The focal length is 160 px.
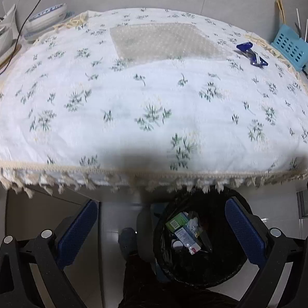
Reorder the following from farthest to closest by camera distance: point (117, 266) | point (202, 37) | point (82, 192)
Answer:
point (117, 266), point (82, 192), point (202, 37)

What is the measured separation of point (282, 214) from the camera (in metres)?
0.951

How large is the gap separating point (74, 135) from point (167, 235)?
0.481m

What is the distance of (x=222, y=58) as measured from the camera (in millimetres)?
279

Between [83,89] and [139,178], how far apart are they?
0.157 metres

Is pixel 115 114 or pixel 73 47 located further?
pixel 73 47

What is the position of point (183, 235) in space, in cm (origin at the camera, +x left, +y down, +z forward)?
(-10.3, 28.7, 50.4)

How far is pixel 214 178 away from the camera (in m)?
0.201

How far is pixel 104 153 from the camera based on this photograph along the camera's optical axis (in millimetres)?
177

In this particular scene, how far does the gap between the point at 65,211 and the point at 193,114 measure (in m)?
0.488

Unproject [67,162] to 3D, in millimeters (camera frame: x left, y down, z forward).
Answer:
(104, 10, 172)

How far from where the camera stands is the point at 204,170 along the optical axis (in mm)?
185

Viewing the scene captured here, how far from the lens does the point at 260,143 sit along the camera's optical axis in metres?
0.198

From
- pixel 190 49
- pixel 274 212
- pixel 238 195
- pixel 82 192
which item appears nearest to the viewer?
pixel 190 49

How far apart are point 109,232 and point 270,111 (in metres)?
0.992

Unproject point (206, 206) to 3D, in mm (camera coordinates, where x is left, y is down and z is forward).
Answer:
(-173, 175, 487)

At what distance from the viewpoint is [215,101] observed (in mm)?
220

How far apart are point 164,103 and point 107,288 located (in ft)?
3.693

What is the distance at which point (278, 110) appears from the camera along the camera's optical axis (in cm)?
23.3

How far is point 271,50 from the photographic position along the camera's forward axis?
34.7 centimetres

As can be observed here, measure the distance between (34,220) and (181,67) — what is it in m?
0.449

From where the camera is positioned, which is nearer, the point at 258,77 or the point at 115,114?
the point at 115,114

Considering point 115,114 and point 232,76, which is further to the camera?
point 232,76
